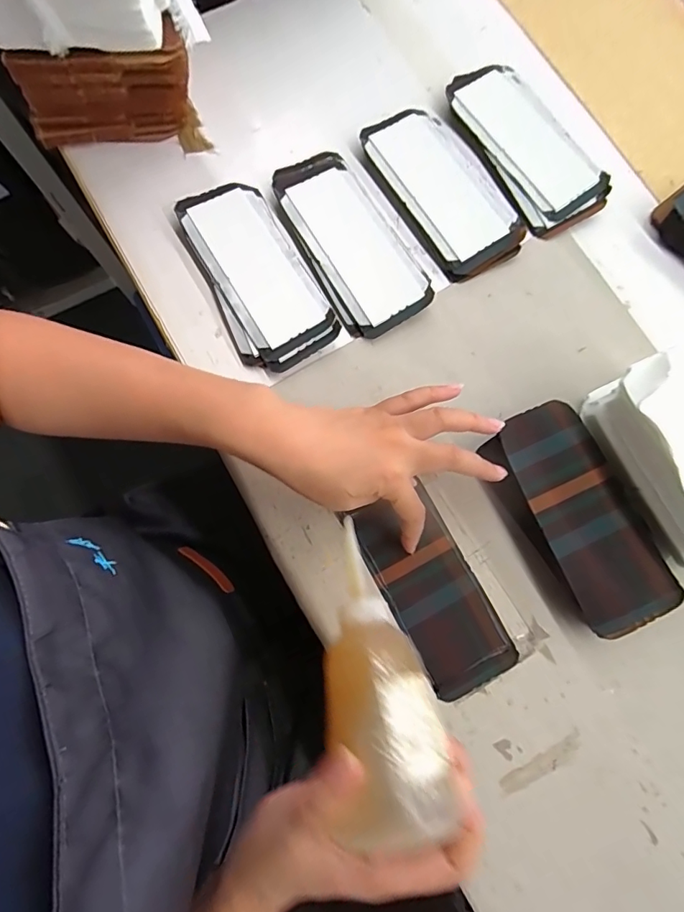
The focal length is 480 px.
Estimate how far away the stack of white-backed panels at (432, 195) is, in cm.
43.9
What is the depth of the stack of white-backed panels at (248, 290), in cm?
41.5
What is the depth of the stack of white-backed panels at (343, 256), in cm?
42.7
